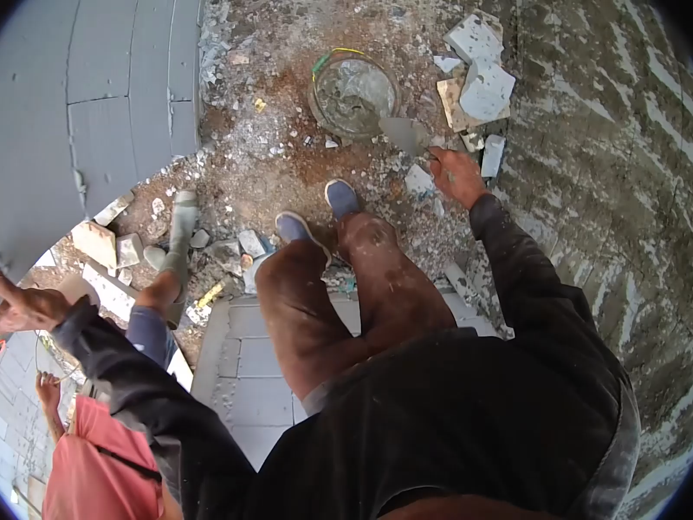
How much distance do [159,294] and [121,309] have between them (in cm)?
79.4

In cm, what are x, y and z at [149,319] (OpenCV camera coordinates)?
(-47.6, 14.3, 50.3)

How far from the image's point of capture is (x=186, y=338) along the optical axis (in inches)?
49.80

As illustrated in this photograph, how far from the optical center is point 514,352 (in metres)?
0.213

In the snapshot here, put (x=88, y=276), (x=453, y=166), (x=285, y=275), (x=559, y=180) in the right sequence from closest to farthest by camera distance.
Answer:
(x=453, y=166) → (x=285, y=275) → (x=559, y=180) → (x=88, y=276)

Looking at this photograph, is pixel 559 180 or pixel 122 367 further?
pixel 559 180

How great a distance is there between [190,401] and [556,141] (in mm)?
1256

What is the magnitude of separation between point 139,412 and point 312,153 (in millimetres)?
918

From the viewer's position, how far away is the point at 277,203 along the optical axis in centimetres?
100.1

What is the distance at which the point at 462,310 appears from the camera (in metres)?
1.229

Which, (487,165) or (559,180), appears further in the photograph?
(487,165)

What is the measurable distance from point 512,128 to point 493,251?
2.973 feet

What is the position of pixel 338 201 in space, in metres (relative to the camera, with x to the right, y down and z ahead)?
(-0.029, -0.223, 1.003)

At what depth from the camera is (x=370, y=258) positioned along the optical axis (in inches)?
22.12

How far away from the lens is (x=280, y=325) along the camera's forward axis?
0.516 m

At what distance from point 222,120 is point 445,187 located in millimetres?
793

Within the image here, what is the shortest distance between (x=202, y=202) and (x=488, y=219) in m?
1.014

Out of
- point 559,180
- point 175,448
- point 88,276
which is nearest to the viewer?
point 175,448

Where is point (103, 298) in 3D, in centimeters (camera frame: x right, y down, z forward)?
(-128.7, 19.9, 95.6)

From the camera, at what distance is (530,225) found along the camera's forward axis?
891 millimetres

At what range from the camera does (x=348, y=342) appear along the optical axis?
0.500 m

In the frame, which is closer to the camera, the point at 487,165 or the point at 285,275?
the point at 285,275

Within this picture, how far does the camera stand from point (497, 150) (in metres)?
0.878
